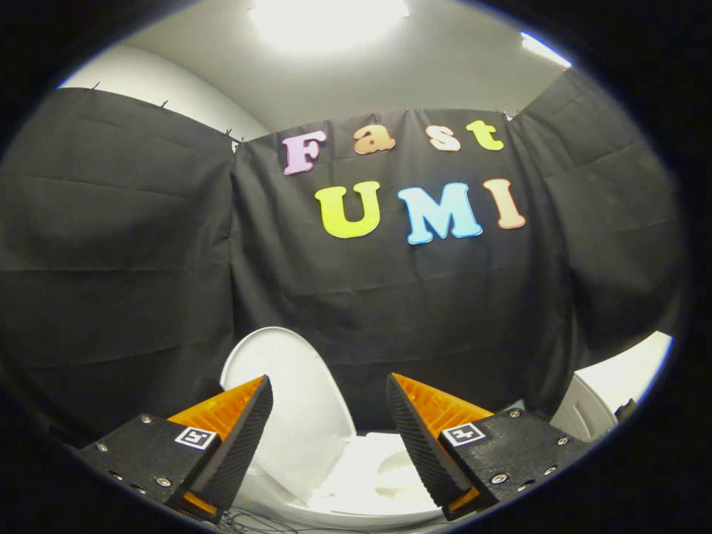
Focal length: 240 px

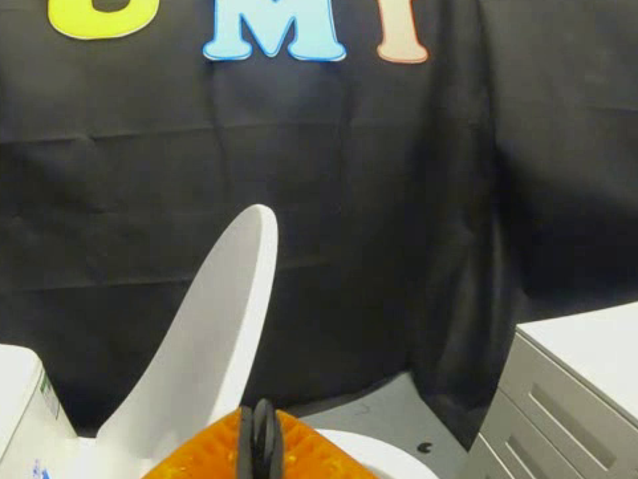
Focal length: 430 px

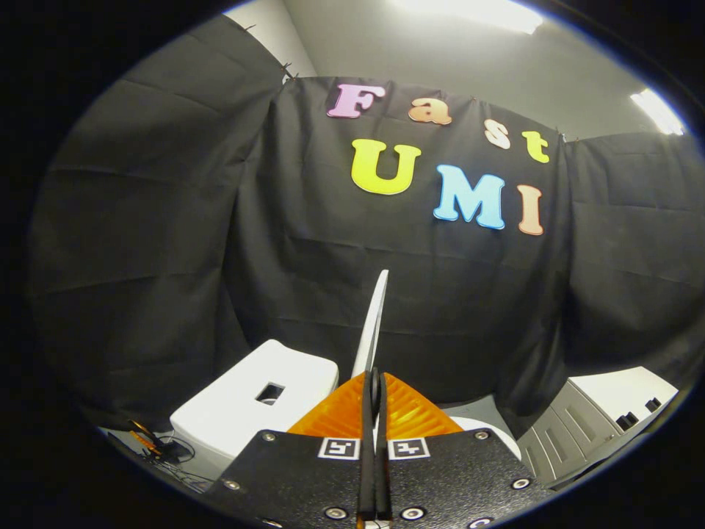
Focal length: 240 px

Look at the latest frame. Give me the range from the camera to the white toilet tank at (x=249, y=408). Depth: 28.0 cm.
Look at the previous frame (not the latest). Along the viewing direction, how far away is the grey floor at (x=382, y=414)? About 128.7 cm from the camera.
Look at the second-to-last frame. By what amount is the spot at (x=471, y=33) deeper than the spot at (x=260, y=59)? Estimated 18.7 cm.
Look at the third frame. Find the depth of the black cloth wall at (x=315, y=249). Depth: 105.5 cm.
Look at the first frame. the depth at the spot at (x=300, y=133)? Somewhere near 138.3 cm.
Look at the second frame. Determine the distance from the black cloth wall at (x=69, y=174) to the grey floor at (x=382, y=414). I'd say 120.7 cm.
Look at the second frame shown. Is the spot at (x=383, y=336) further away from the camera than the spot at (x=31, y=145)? Yes
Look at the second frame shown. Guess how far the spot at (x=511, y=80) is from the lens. Roughly 111.4 cm from the viewpoint.
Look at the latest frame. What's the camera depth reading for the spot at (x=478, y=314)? 102.4 cm or so.
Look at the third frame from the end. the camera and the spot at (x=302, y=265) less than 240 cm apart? Yes
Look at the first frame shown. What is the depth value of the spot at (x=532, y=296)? I'd estimate 100.1 cm.
